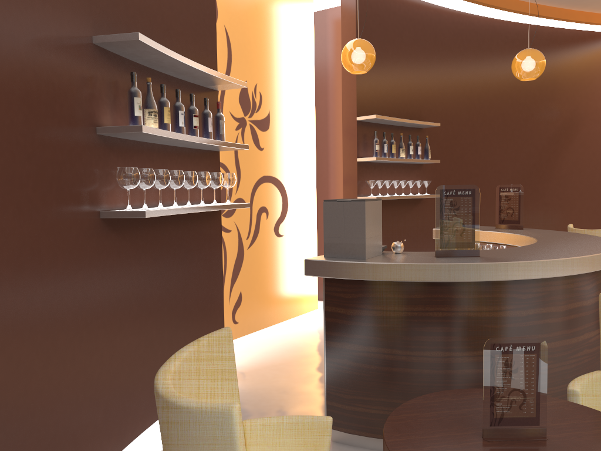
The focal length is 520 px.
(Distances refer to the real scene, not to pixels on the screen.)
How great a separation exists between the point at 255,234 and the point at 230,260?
450 millimetres

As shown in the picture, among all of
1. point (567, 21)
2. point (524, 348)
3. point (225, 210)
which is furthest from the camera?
point (567, 21)

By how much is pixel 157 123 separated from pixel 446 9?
5136 mm

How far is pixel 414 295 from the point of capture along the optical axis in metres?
2.84

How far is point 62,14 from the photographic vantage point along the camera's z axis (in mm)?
2335

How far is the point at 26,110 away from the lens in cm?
208

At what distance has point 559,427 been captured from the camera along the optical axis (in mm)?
1776

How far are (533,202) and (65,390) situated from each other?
23.1 ft

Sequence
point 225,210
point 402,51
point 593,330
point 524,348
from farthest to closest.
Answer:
point 402,51, point 225,210, point 593,330, point 524,348

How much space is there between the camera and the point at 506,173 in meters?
7.41

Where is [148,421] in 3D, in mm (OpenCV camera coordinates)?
(-906, 1169, 3107)

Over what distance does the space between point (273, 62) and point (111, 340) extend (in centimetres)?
383

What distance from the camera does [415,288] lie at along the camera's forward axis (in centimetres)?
284

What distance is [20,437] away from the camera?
2.02 metres

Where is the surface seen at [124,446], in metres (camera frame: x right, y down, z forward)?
(-0.97, 1.21, 2.85)

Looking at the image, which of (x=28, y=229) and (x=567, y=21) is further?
(x=567, y=21)

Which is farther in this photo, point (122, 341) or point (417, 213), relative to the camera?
point (417, 213)

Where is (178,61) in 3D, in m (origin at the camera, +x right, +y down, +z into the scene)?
(-0.70, -0.93, 2.97)

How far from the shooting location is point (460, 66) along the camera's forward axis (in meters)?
6.89

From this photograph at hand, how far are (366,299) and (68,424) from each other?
160 cm

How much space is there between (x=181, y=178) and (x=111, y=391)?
4.08 feet

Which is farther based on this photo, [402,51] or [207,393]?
[402,51]

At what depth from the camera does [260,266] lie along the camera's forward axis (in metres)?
5.57
